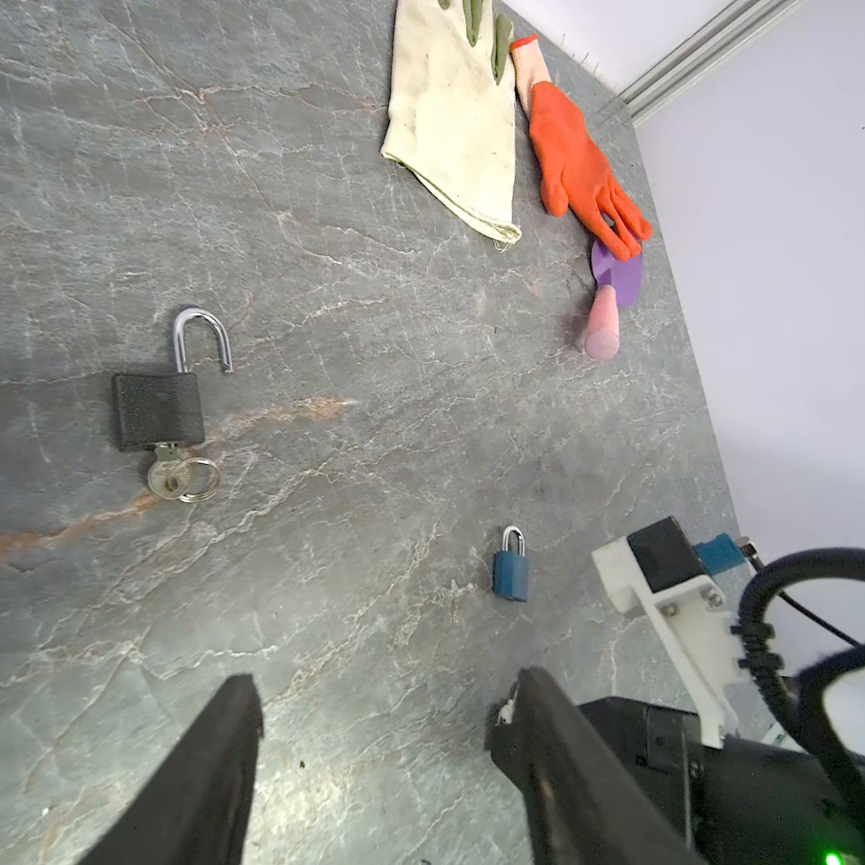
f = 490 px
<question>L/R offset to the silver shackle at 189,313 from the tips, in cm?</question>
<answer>8.1 cm to the left</answer>
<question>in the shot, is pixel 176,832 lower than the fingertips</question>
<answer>Yes</answer>
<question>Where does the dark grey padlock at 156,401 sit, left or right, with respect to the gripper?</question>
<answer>Left</answer>
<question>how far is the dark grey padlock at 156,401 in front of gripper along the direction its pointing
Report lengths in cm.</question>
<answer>Roughly 11.7 cm</answer>
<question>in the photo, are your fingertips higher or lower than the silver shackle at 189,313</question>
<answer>Lower</answer>
